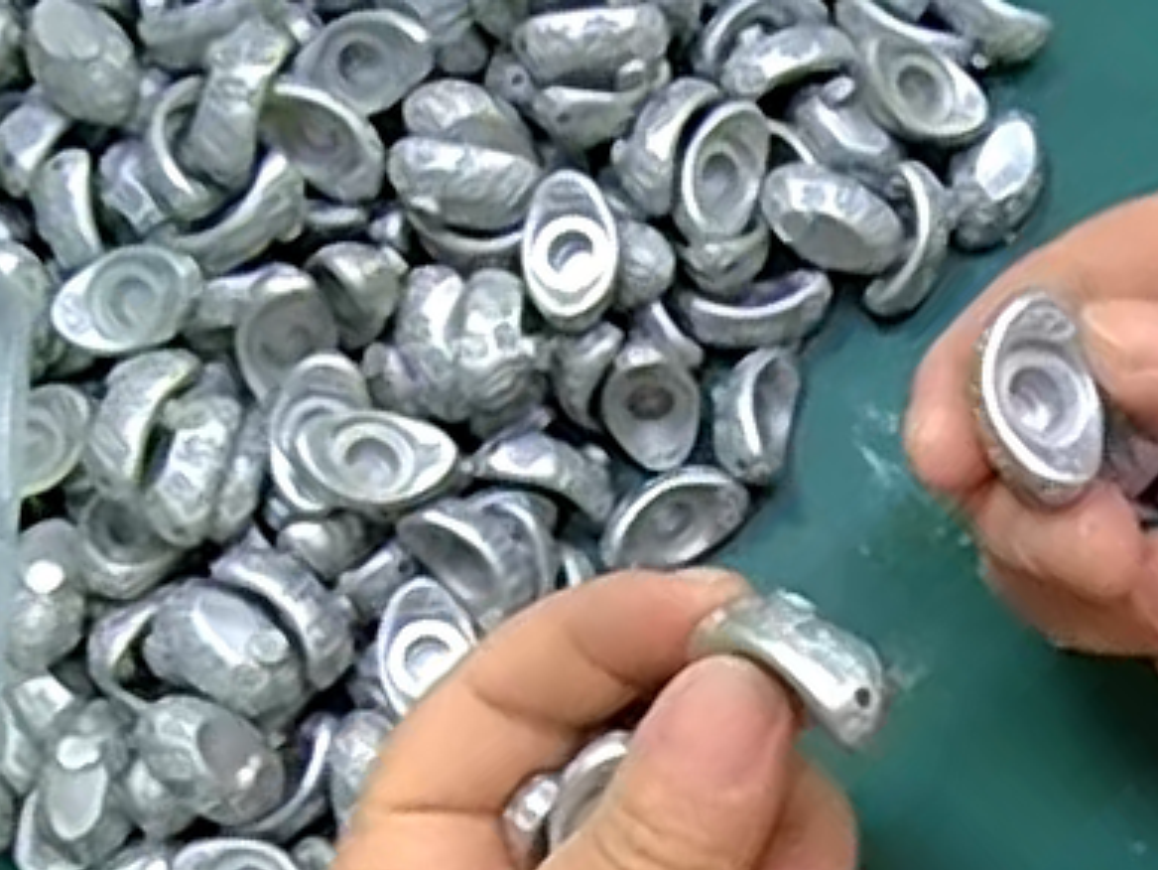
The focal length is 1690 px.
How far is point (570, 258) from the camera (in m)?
0.286
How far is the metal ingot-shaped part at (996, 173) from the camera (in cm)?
31.4
